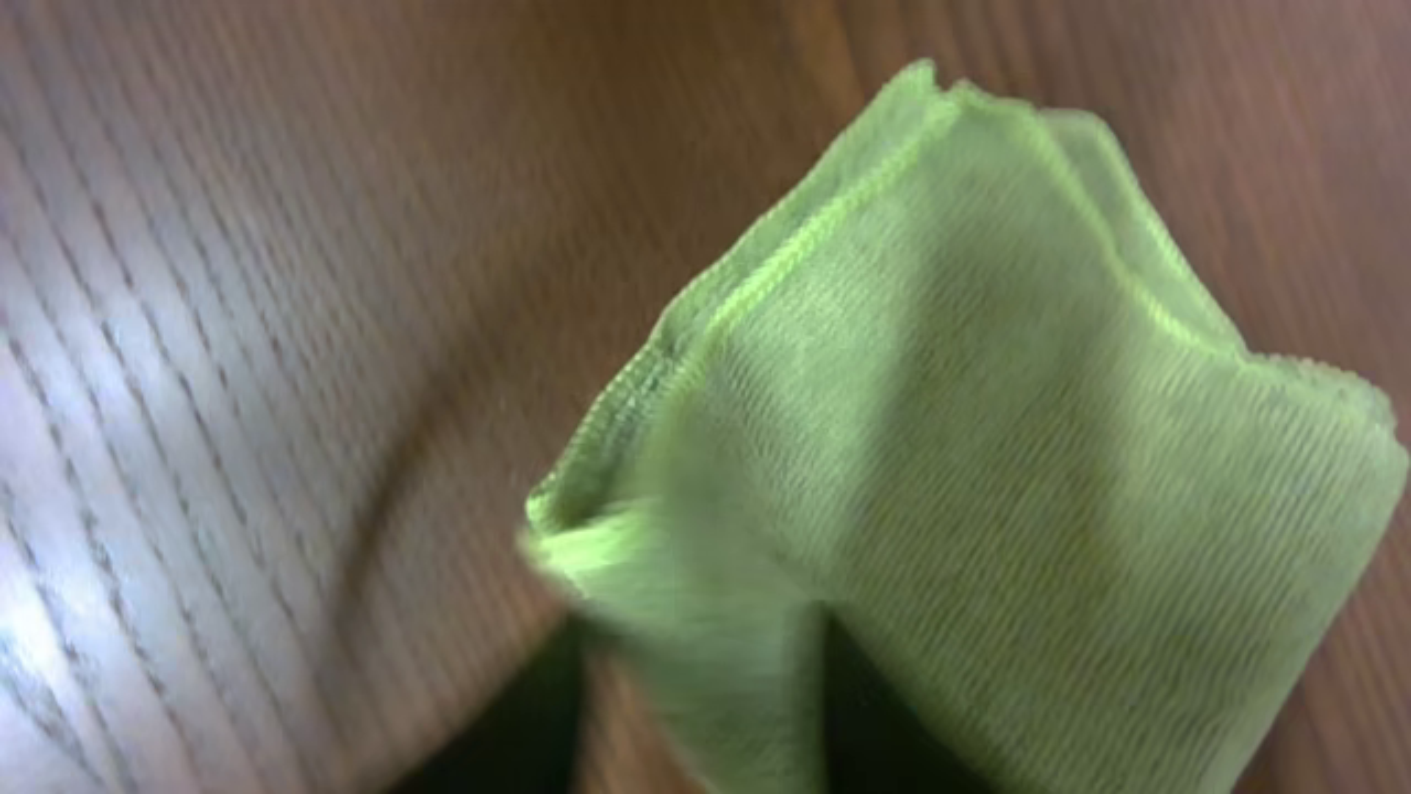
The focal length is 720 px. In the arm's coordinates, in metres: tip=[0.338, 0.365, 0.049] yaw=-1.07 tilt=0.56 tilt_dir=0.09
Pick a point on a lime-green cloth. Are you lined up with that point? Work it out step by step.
Lime-green cloth: pixel (942, 428)
Spot straight below the gripper: (641, 591)
Gap right in the picture: about 0.066 m
Gap up in the picture: about 0.032 m
Picture right, in the arm's axes = (cos(yaw), sin(yaw)) = (cos(-1.07), sin(-1.07)) = (0.480, -0.877)
Picture up, in the arm's axes = (-sin(yaw), cos(yaw)) = (0.877, 0.480)
Move = gap right * picture right + gap up * picture up = 0.066 * (0.480, -0.877) + 0.032 * (0.877, 0.480) = (0.060, -0.043) m
New position = tip + move = (0.338, 0.365) + (0.060, -0.043) = (0.398, 0.322) m
Distance to move = sqrt(0.060^2 + (-0.043)^2) = 0.074 m
Lined up (within 0.02 m)? 0.074 >= 0.02, so no
